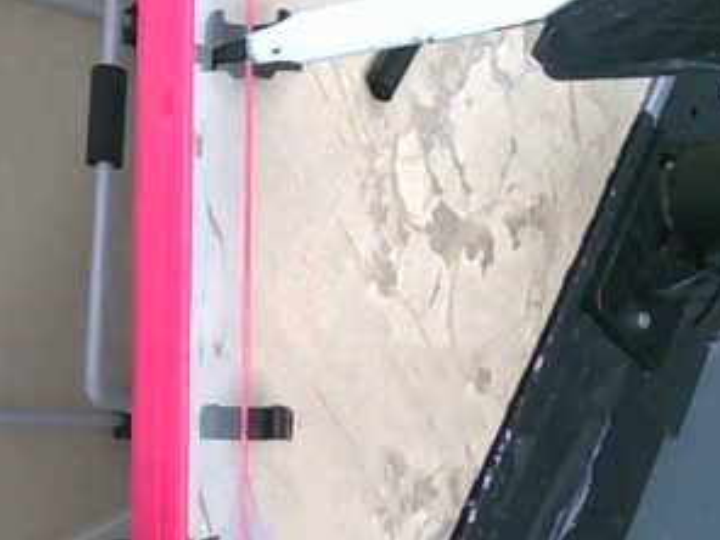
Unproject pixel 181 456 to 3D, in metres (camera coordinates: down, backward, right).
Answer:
(0.019, -0.106, -0.019)

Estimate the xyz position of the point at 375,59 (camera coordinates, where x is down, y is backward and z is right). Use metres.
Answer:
(-0.094, -0.495, 0.005)

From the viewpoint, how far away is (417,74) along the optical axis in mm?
513

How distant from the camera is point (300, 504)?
44.4 cm

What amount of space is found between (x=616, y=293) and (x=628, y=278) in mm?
14

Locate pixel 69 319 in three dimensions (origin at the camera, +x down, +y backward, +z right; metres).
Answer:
(0.018, -0.374, -0.107)

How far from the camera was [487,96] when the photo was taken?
21.56 inches

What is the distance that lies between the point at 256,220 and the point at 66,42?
106mm

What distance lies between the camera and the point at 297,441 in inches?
17.55

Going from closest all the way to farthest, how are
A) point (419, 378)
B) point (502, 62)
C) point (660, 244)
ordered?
point (419, 378) < point (502, 62) < point (660, 244)

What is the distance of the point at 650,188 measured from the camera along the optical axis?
2.037ft

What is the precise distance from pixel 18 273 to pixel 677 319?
410 mm

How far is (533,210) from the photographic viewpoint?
0.566 meters

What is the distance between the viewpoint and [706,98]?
665 mm

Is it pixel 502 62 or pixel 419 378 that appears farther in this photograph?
pixel 502 62

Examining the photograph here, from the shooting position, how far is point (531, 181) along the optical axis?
0.566 meters

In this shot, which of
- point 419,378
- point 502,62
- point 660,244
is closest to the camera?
point 419,378

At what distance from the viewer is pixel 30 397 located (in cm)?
36.0

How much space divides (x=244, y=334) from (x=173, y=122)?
314mm

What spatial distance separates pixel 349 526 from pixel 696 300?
29.4 centimetres

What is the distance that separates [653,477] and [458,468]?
0.157 metres

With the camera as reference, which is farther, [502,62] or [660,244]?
[660,244]
